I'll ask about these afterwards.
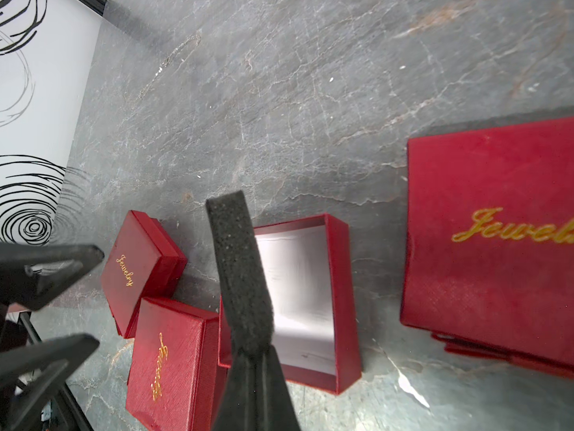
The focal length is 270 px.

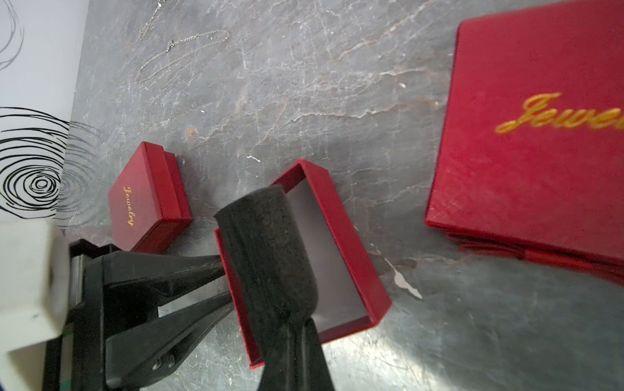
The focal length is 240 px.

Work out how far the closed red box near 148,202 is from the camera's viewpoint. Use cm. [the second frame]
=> Roughly 20.2 cm from the viewpoint.
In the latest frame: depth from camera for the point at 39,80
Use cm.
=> It's about 48.1 cm away.
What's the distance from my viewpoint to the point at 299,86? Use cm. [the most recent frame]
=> 17.5 cm.
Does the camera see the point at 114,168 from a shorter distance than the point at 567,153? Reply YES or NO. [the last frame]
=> NO
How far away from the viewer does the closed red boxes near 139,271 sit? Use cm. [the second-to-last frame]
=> Roughly 22.9 cm.
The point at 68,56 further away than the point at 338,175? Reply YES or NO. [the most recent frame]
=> YES
